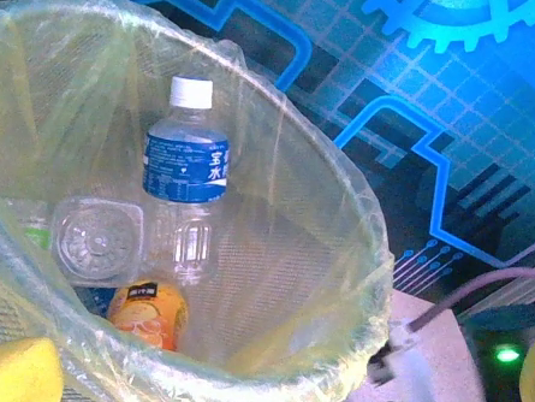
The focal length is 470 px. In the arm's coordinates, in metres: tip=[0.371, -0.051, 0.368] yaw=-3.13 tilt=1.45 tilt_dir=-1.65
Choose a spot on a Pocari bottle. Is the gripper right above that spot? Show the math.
Pocari bottle: at (185, 151)
Where the gripper would land: below the picture
Offset right in the picture: about -0.006 m
Offset up in the picture: about 0.231 m
Picture right, in the arm's axes = (cos(yaw), sin(yaw)) = (cos(-3.13), sin(-3.13)) = (-1.000, -0.012)
Picture up, in the arm's axes = (-sin(yaw), cos(yaw)) = (0.012, -1.000)
Move = offset right * picture right + offset up * picture up = -0.006 * (-1.000, -0.012) + 0.231 * (0.012, -1.000) = (0.009, -0.231) m
Goal = tip + move = (0.371, -0.051) + (0.009, -0.231) = (0.380, -0.282) m
Distance to move = sqrt(0.009^2 + (-0.231)^2) = 0.231 m
Lined up (within 0.02 m)? 0.231 >= 0.02, so no
